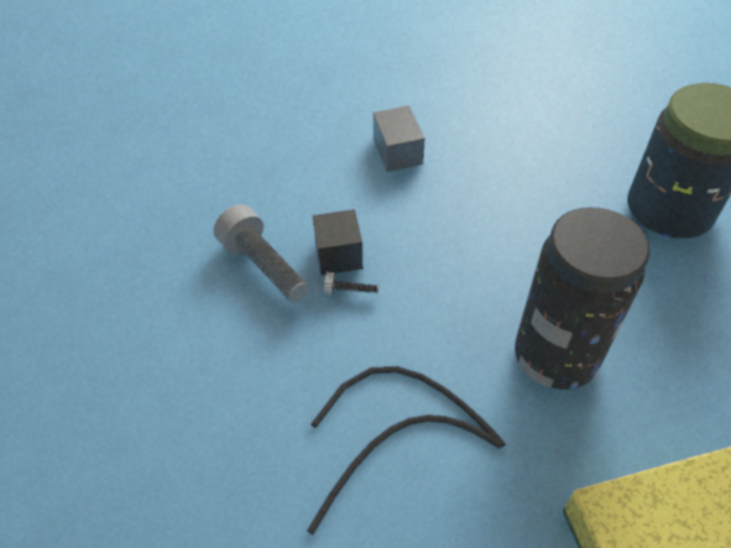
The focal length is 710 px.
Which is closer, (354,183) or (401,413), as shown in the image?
(401,413)

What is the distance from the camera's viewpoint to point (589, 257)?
16.43 inches

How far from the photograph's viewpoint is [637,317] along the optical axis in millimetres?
550

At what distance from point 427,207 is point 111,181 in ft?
0.942

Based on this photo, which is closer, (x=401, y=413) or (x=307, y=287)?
(x=401, y=413)

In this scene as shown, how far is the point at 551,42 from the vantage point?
76.3 centimetres

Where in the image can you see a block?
[338, 241]

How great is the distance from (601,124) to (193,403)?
0.456m

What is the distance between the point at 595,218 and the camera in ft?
1.430

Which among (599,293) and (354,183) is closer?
(599,293)

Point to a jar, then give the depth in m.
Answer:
[580, 296], 0.423 m

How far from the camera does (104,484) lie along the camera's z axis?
47.6 centimetres

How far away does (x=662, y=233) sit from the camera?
590 millimetres

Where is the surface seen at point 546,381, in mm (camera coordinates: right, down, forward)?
(127, 76, 505)

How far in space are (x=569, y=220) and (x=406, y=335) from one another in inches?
6.43

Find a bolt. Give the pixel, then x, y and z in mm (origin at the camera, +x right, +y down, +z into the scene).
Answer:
[346,286], at (-15, 10, 557)

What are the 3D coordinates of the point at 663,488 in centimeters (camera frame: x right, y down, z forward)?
(18.1, 13.0, 43.6)

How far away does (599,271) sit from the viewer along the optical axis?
0.411 m

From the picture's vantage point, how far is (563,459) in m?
0.482

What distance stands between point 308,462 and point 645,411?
238mm
